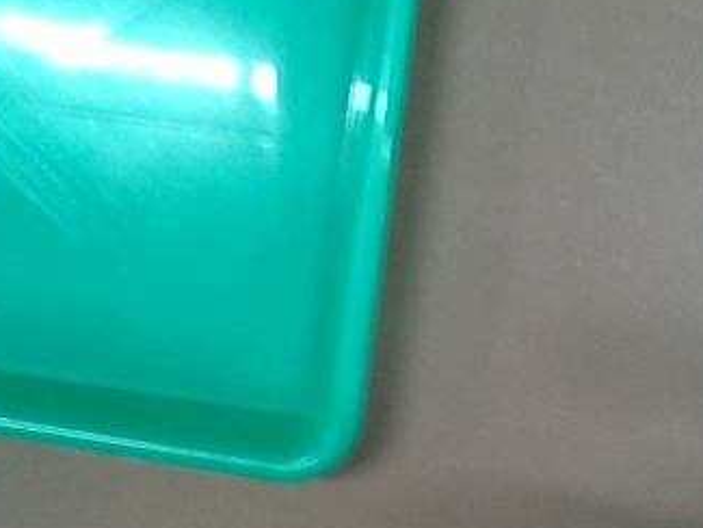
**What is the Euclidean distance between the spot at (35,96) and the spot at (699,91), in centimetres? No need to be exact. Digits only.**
25

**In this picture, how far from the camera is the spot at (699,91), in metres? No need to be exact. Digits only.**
0.30

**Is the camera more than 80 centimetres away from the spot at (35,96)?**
no

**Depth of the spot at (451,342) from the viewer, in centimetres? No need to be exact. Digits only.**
33

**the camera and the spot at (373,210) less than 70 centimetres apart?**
yes

